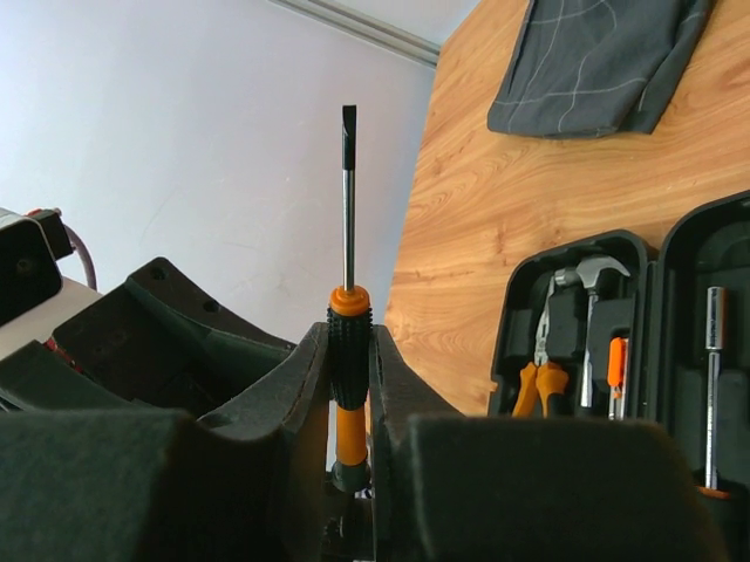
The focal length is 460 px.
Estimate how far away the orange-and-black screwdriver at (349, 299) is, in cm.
12.4
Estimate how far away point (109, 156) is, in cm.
72.3
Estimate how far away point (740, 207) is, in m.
0.233
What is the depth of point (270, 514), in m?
0.060
